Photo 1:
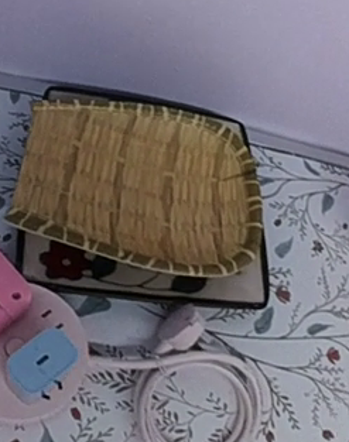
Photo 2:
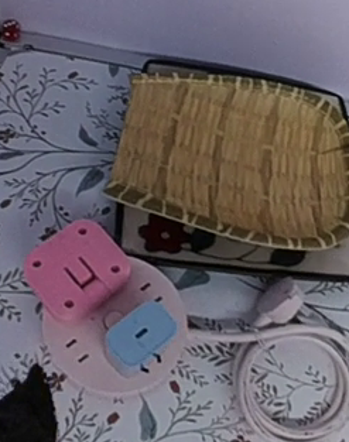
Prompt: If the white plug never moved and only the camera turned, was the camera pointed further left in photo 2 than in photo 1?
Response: Yes

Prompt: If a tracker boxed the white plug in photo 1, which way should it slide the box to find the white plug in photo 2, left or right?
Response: Right

